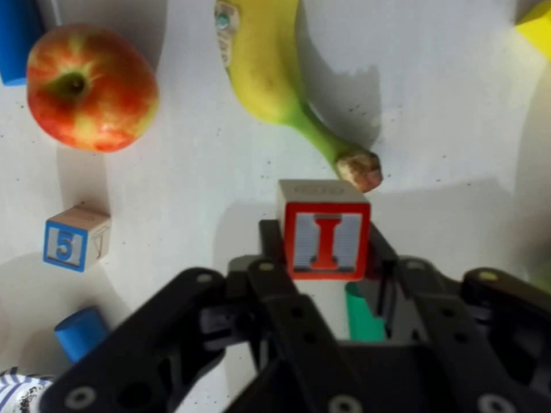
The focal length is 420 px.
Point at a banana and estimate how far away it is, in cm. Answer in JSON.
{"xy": [256, 22], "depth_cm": 20.8}
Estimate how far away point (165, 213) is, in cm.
28.1
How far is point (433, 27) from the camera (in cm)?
22.4
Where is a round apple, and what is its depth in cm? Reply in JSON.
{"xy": [93, 88], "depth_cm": 20.9}
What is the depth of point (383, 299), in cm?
13.7
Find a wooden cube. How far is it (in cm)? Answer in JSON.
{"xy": [322, 214], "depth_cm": 14.4}
